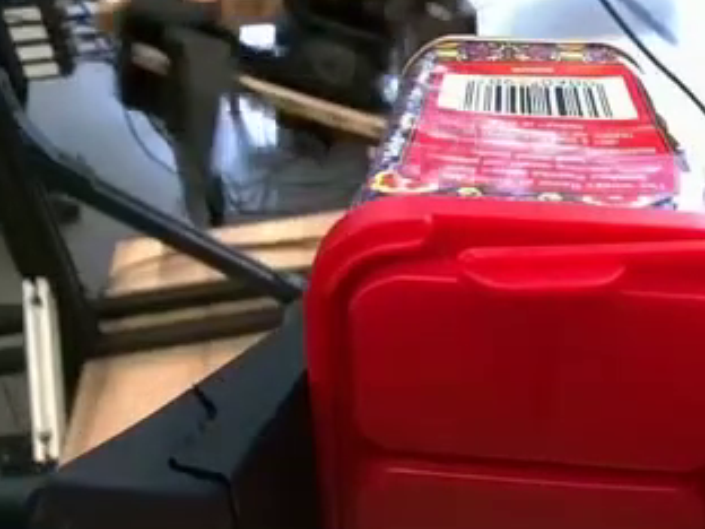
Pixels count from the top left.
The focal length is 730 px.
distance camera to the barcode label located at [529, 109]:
9cm.
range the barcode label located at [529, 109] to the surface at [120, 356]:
72cm.
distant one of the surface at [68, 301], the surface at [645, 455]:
The surface at [68, 301].
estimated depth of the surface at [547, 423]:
8cm.
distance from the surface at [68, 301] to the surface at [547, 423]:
70cm.
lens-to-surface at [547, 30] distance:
322cm.
